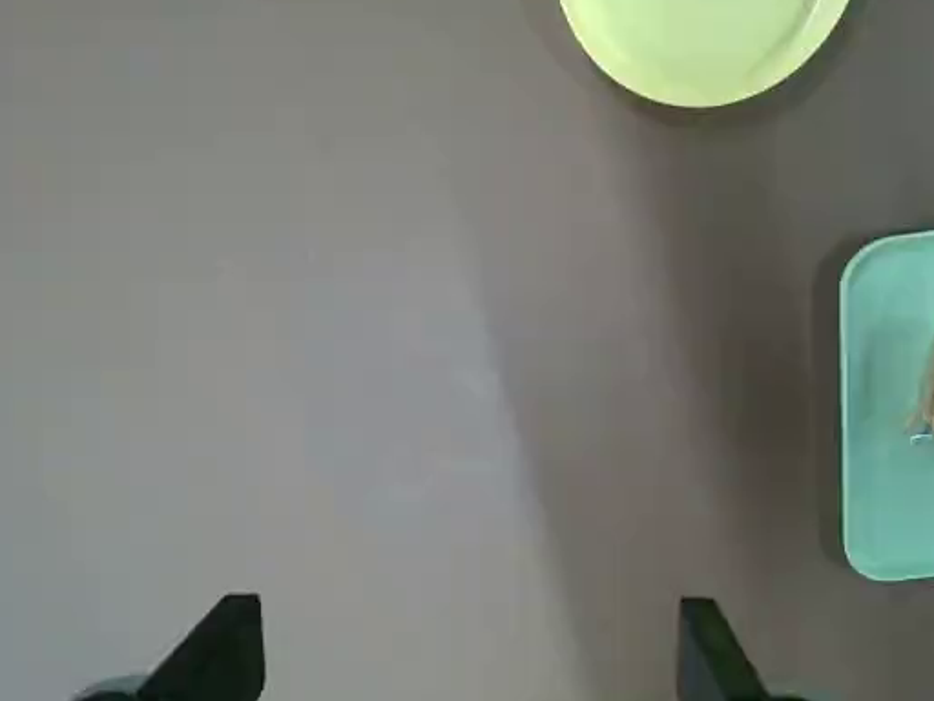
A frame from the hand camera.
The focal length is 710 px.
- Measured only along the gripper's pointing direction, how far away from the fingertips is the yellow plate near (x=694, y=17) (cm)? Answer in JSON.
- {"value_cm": 32.4}
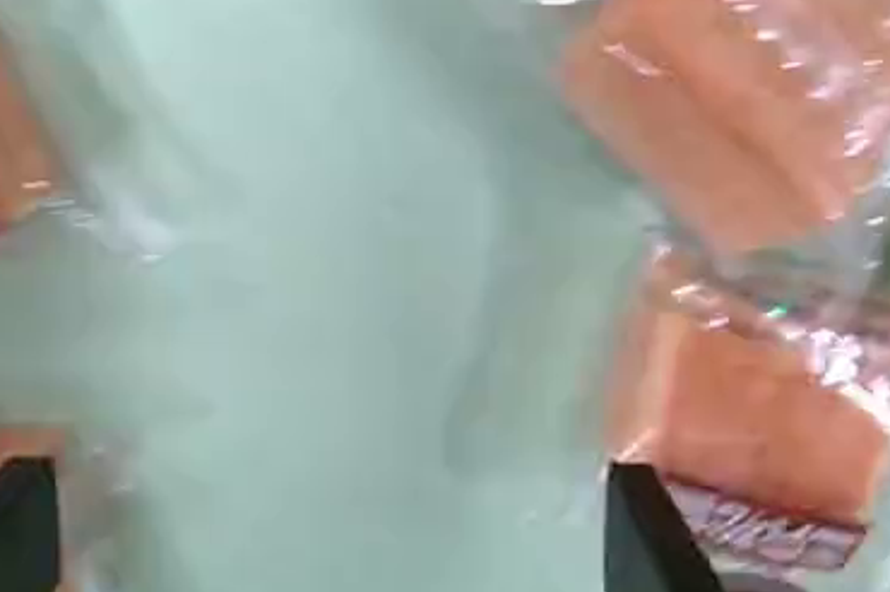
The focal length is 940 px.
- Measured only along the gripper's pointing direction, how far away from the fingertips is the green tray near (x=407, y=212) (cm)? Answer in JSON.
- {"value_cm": 14.4}
